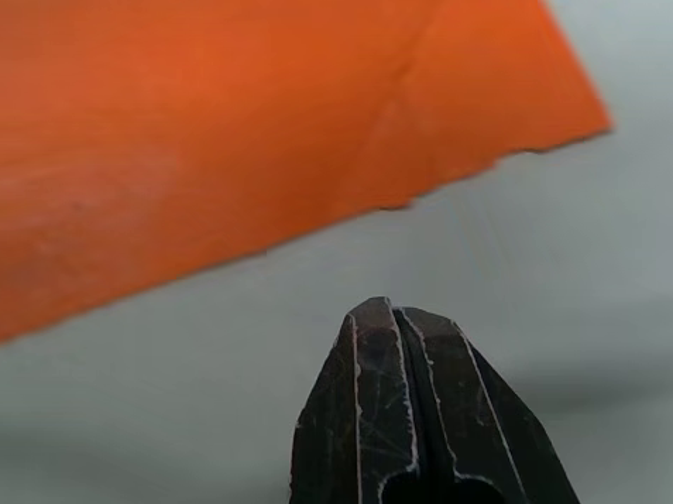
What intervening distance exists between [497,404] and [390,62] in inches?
3.53

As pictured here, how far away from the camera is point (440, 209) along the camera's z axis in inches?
4.76

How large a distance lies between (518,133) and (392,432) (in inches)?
3.55

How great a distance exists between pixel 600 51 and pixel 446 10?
4.0 cm

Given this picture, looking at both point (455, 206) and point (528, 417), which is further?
point (455, 206)

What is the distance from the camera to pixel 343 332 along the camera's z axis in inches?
3.11

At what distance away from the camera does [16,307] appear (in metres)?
0.109

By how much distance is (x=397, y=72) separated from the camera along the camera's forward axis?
130mm

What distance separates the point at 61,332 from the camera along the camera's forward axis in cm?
10.8

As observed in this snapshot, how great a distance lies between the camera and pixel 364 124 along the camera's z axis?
0.411 feet

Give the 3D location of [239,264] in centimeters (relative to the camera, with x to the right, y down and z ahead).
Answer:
(-2.0, 0.3, 11.3)

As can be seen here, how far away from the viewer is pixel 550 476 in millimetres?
61

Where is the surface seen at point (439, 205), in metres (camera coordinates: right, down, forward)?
(0.023, -0.010, 0.121)

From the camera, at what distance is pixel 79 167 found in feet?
0.381

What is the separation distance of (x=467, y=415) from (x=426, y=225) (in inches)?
2.39

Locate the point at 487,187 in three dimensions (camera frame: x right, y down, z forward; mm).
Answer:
(34, -15, 124)

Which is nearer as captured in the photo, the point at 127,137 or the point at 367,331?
the point at 367,331

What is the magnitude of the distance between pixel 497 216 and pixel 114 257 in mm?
81

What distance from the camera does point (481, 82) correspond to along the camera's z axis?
0.431 ft

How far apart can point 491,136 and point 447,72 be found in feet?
0.062

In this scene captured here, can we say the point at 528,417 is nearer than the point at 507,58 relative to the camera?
Yes
